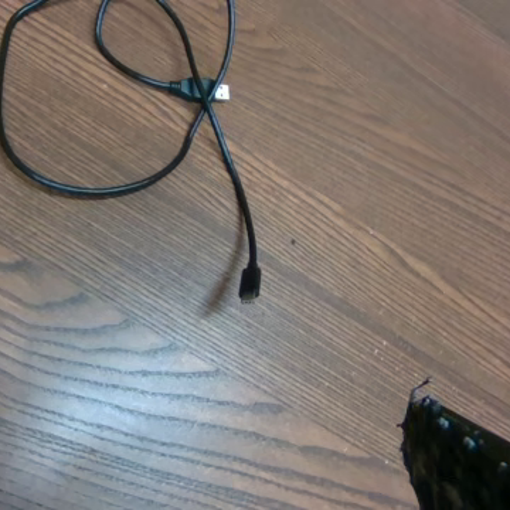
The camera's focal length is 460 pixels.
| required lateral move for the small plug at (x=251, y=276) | Right |
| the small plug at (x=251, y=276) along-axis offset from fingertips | 17 cm |
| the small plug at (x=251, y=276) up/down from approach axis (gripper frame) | Down 6 cm |
